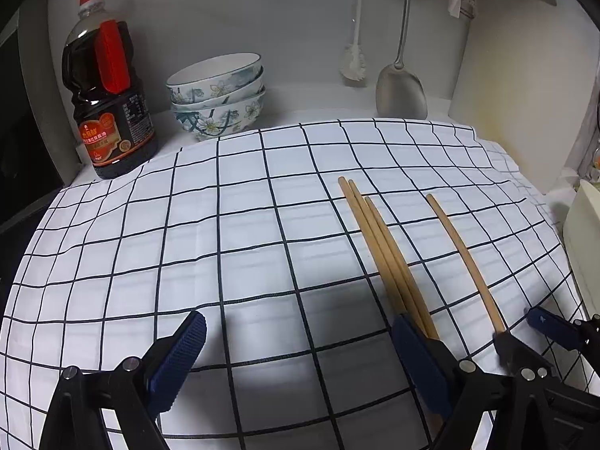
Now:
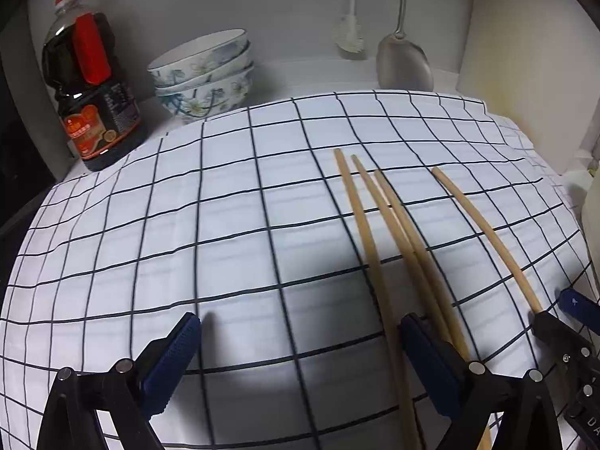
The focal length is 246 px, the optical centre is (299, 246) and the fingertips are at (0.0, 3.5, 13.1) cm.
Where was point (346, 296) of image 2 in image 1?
[353, 300]
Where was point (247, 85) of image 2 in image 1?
[258, 109]
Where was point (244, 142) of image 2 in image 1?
[257, 162]
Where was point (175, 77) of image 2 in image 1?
[194, 96]
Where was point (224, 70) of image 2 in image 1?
[240, 93]
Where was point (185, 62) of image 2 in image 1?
[206, 83]
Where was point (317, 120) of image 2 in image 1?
[323, 146]
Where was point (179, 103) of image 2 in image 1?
[195, 121]
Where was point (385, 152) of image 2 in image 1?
[383, 177]
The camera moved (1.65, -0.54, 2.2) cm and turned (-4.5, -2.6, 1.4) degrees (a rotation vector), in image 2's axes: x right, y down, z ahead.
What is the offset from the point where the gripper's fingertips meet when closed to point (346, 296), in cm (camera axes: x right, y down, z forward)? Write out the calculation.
Match in image 1: (353, 300)
Lens distortion: too large to triangulate
Depth ≈ 12.5 cm
Right of the camera = (x − centre x) × depth / focal length = (346 − 299) × 12.5 / 246 = 2.4 cm
Down from the camera = (y − centre y) × depth / focal length = (296 − 246) × 12.5 / 246 = 2.5 cm
Offset = (right, down, depth) − fingertips = (2.4, 2.5, 12.5) − (0.0, 3.5, 13.1) = (2.4, -1.0, -0.6) cm
Between the fingers? maybe
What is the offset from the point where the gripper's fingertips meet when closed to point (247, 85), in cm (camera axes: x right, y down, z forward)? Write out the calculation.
Match in image 1: (258, 109)
Lens distortion: too large to triangulate
Depth ≈ 22.4 cm
Right of the camera ≈ -5.8 cm
Down from the camera ≈ -17.7 cm
Offset = (right, down, depth) − fingertips = (-5.8, -17.7, 22.4) − (0.0, 3.5, 13.1) = (-5.8, -21.2, 9.3) cm
Between the fingers? no
